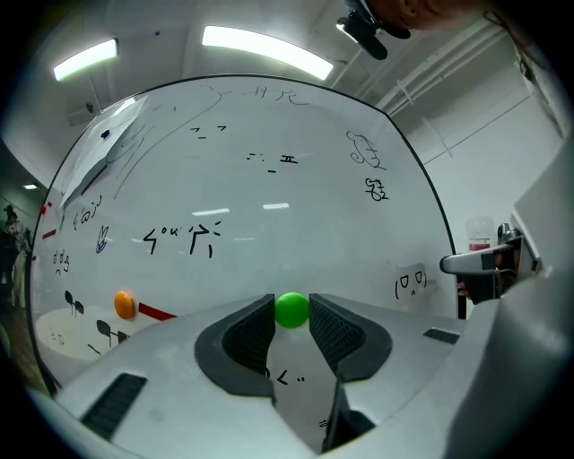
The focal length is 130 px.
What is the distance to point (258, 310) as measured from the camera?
3.35 inches

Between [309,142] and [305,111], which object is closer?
[309,142]

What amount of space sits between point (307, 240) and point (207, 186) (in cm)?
12.9

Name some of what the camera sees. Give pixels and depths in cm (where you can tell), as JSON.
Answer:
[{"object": "whiteboard", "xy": [269, 179], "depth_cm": 15.7}, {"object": "orange magnet", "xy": [126, 304]}, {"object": "green magnet", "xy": [292, 310], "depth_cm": 10.7}]

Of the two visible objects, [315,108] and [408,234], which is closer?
[408,234]

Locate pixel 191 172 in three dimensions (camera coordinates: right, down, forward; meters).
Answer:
(-0.122, -0.070, 0.140)

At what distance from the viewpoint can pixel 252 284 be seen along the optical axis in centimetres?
11.9

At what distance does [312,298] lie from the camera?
4.01 inches

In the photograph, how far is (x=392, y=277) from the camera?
151 millimetres

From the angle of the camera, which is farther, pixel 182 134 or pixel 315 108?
pixel 315 108

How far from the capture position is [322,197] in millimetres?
165

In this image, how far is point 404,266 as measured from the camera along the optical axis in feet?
0.529

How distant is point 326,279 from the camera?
0.441ft

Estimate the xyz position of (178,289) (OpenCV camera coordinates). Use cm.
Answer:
(-10.5, 5.8, 10.2)

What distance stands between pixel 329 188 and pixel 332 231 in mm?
60

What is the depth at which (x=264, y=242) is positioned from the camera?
0.133m

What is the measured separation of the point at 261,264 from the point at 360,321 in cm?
9.5

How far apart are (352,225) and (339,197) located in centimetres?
4.0
